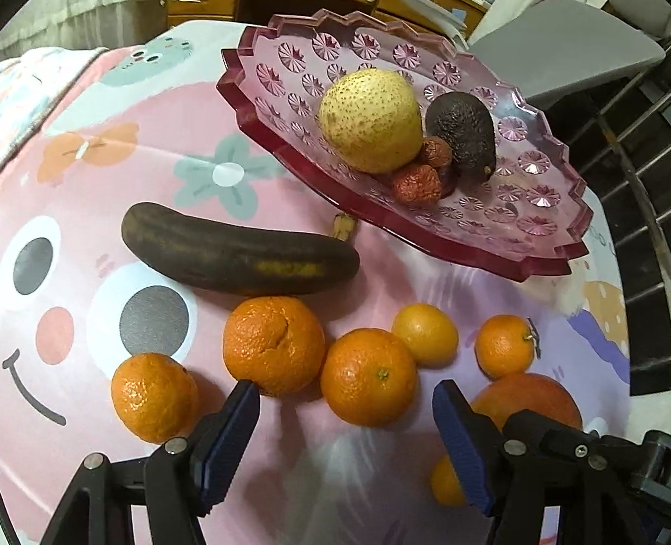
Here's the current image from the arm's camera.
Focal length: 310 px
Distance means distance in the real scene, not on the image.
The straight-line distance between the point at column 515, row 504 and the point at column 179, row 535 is 2.9in.
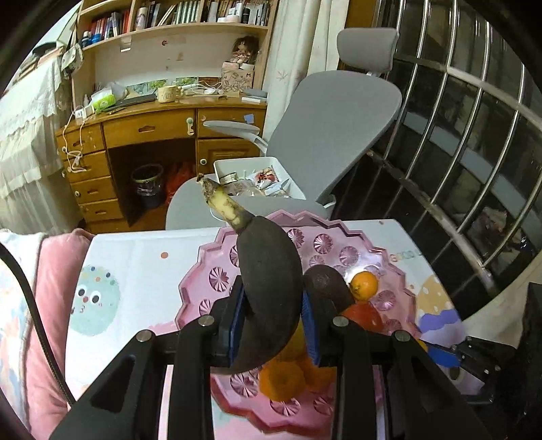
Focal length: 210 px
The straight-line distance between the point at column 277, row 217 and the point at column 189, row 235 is 5.9in.
